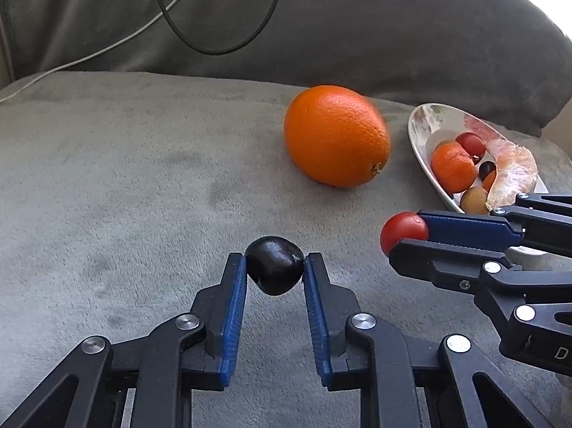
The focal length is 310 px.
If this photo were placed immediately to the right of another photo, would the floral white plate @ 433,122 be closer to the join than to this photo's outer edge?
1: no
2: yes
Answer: 1
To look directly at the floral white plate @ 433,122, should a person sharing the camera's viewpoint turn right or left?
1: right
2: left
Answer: 1
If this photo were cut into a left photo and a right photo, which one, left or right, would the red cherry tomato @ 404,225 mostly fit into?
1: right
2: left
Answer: 1
